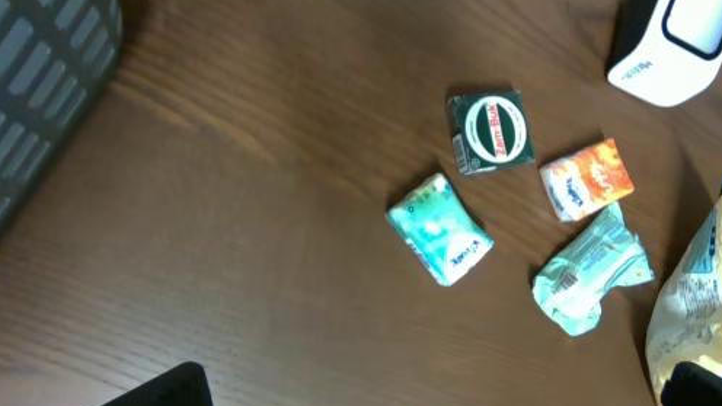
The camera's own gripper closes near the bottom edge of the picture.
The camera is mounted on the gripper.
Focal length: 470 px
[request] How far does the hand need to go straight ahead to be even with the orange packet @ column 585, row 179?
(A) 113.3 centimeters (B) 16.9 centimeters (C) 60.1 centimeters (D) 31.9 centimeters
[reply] (D) 31.9 centimeters
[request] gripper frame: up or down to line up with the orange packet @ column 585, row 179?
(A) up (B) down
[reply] (B) down
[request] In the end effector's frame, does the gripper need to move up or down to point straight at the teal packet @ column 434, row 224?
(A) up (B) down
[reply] (B) down
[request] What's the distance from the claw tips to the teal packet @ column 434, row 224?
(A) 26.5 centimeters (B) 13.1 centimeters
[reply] (A) 26.5 centimeters
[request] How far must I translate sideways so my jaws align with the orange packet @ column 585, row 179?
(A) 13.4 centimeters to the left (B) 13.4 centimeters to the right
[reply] (B) 13.4 centimeters to the right
